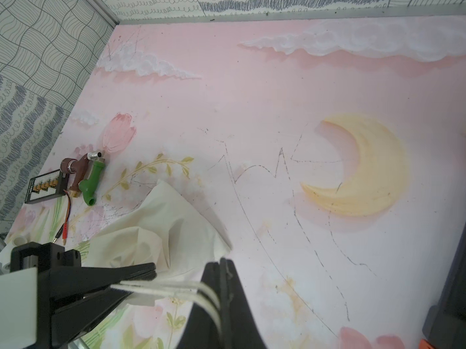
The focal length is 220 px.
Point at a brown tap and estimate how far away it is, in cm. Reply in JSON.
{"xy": [72, 165], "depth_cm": 56.1}
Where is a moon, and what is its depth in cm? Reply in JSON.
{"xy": [370, 191], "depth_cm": 31.6}
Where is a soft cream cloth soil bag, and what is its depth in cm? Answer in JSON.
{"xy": [181, 237], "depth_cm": 38.1}
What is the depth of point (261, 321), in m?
0.317
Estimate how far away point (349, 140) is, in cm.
34.8
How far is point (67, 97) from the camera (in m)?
0.735
